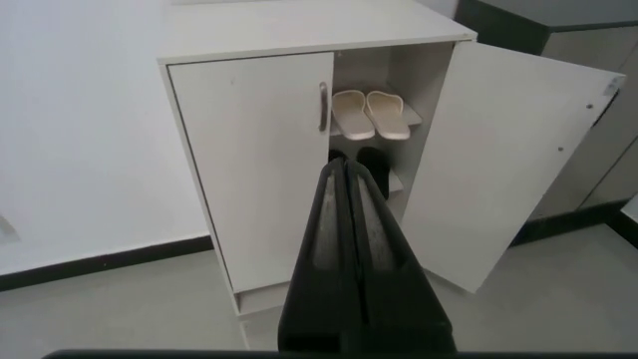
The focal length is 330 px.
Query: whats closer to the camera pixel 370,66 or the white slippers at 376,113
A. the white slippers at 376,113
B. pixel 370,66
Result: A. the white slippers at 376,113
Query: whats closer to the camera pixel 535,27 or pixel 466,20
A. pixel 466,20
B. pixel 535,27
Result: B. pixel 535,27
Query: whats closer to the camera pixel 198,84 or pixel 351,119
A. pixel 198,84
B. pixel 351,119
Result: A. pixel 198,84
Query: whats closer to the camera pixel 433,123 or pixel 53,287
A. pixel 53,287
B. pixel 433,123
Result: B. pixel 433,123
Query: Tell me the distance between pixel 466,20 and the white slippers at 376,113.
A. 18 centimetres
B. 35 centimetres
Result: B. 35 centimetres
